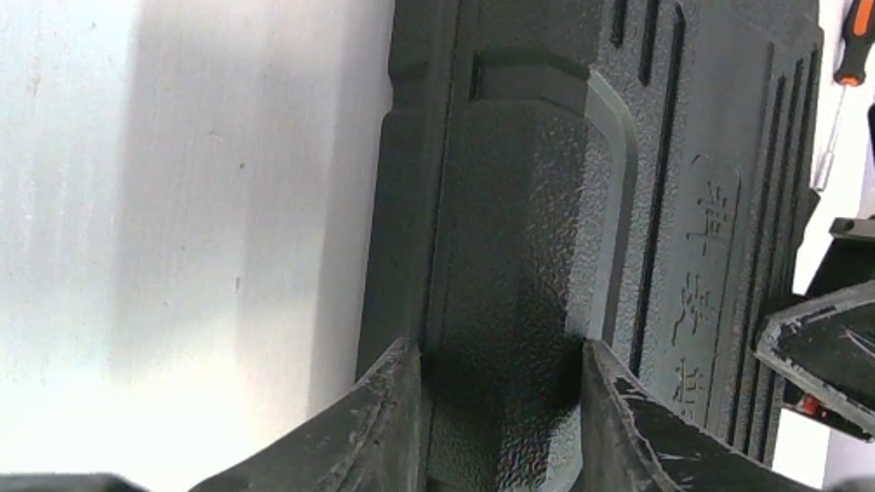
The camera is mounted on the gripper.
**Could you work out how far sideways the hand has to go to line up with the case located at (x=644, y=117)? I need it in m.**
right by 0.033 m

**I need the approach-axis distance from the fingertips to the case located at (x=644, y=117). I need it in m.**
0.045 m

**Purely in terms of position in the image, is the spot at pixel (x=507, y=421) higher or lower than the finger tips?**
lower

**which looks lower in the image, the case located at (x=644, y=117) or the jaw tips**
the jaw tips

